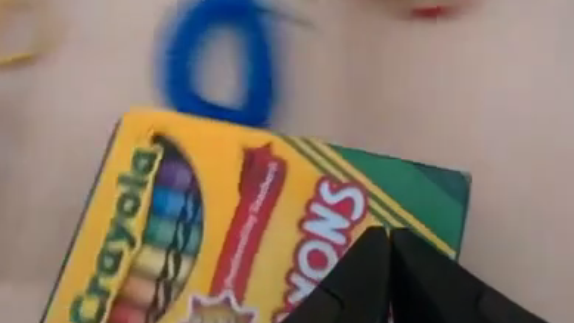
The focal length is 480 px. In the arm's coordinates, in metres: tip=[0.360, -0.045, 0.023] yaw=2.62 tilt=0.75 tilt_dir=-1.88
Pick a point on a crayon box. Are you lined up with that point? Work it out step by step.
Crayon box: at (257, 242)
Where the gripper would land if lowered vertically: (401, 273)
Offset right in the image ≈ -0.032 m
Offset up in the image ≈ 0.004 m
Image right, in the arm's axes = (cos(yaw), sin(yaw)) = (cos(2.62), sin(2.62)) = (-0.867, 0.498)
Image up, in the arm's axes = (-sin(yaw), cos(yaw)) = (-0.498, -0.867)
Move = offset right × image right + offset up × image up = -0.032 × (-0.867, 0.498) + 0.004 × (-0.498, -0.867) = (0.026, -0.019) m
Target = tip + move = (0.360, -0.045) + (0.026, -0.019) = (0.386, -0.064) m
Distance to move = √(0.026² + (-0.019)²) = 0.032 m
Lined up (within 0.02 m)? 0.032 ≥ 0.02, so no
